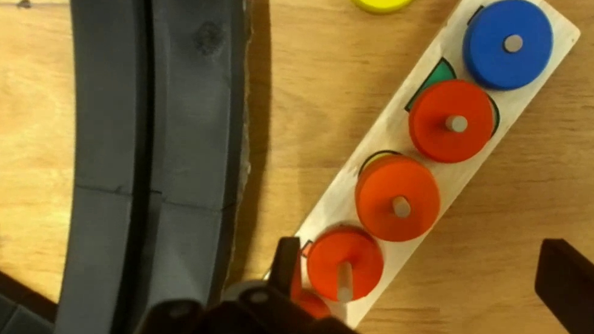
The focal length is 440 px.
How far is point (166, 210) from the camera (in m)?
0.181
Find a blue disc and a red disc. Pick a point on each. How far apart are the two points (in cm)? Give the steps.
Blue disc: pixel (504, 70), depth ≈ 19.2 cm
Red disc: pixel (453, 99), depth ≈ 19.4 cm
Gap in the image plane ≈ 2.5 cm
Depth gap = 19.4 - 19.2 = 0.2 cm
Straight-line distance = sqrt(gap in the image plane^2 + depth gap^2) = sqrt(2.5^2 + 0.2^2) = 2.5 cm
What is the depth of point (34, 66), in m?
0.210
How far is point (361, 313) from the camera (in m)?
0.227
